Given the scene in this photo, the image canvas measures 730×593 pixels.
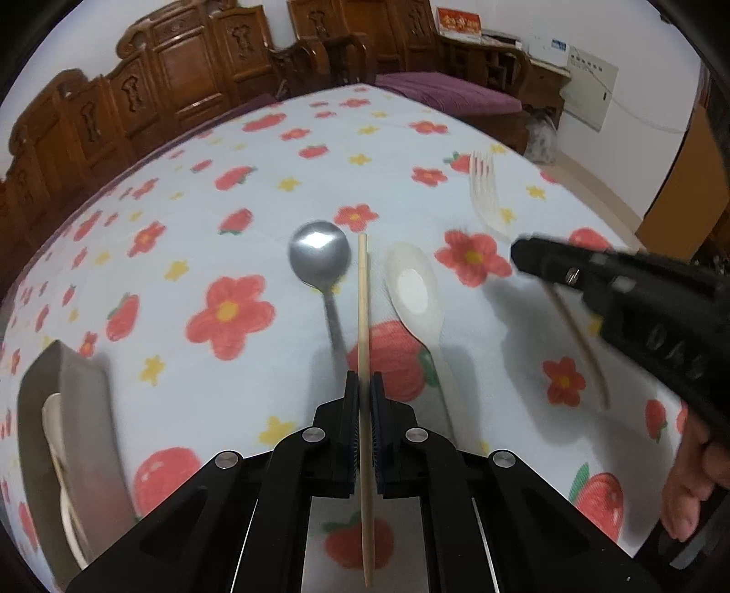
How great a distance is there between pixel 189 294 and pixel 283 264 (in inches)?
3.24

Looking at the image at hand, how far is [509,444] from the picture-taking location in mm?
126

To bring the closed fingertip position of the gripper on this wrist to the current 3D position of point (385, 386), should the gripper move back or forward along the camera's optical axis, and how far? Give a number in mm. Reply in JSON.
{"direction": "forward", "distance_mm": 19}

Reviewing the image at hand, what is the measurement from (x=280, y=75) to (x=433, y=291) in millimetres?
1110

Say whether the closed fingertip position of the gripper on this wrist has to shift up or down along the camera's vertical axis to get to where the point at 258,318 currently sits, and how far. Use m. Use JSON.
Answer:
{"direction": "up", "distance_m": 0.029}

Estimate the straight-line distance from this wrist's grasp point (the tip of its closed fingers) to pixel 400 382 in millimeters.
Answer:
28

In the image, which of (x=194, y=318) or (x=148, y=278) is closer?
(x=194, y=318)

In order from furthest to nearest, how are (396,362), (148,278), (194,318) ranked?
(148,278)
(194,318)
(396,362)

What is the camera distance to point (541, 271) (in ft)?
0.341

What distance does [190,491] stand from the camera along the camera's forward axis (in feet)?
0.165

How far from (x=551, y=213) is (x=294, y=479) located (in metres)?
0.294

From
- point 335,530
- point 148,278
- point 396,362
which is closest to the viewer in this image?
point 335,530

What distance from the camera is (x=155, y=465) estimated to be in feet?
0.404

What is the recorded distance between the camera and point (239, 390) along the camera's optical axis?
0.496 feet

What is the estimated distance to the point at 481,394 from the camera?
14.2 cm

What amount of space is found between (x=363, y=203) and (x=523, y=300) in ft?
0.497

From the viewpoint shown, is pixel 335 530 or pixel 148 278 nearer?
pixel 335 530

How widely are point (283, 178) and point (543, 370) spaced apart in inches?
11.38

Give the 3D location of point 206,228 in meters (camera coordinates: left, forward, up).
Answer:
(0.152, 0.232, 0.079)

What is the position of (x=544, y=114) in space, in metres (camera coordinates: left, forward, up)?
(-0.975, 0.998, 1.057)

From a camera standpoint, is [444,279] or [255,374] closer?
[255,374]

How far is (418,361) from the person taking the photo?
0.156 meters

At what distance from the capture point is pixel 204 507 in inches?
1.82

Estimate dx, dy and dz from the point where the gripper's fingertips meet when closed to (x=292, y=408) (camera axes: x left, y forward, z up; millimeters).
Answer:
(39, 15, -20)

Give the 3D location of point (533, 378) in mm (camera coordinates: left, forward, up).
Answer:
(-102, 143, -41)

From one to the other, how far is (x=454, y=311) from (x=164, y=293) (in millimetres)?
229

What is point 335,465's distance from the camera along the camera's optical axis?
7.0cm
